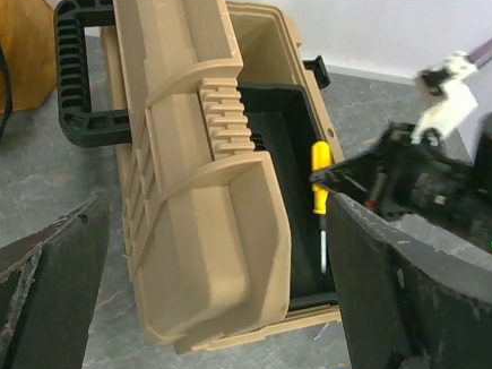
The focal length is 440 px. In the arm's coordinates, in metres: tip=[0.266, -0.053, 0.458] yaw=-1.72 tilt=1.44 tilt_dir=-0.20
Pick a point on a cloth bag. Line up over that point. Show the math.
Cloth bag: at (24, 10)
Spot straight below the gripper: (80, 363)
Offset right in the image: about -0.133 m
Offset up in the image: about 0.332 m
Image right, in the arm's axes = (cos(yaw), sin(yaw)) = (cos(-1.72), sin(-1.72)) = (-0.149, -0.989)
Image up, in the arm's axes = (-sin(yaw), cos(yaw)) = (0.989, -0.149)
Move = offset right * image right + offset up * image up = -0.133 * (-0.149, -0.989) + 0.332 * (0.989, -0.149) = (0.348, 0.082) m
New position = tip + move = (0.266, -0.053) + (0.348, 0.082) = (0.614, 0.029) m
Length of the move = sqrt(0.348^2 + 0.082^2) = 0.358 m
Already lined up (within 0.02 m)? 0.358 >= 0.02, so no
